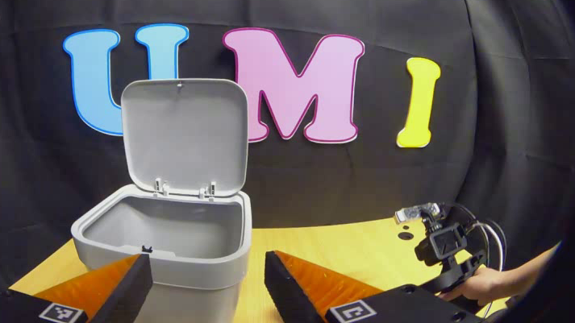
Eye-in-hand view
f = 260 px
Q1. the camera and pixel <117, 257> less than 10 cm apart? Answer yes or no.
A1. No

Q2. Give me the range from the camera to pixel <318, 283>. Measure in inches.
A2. Somewhere near 4.6 in.

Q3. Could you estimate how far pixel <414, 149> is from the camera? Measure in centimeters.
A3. Roughly 78.0 cm from the viewpoint.

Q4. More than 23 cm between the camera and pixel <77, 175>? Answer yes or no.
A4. Yes

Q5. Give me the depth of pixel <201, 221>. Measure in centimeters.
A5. 42.5 cm, roughly.

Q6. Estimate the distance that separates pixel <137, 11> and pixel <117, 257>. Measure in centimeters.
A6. Roughly 59.8 cm in a straight line.

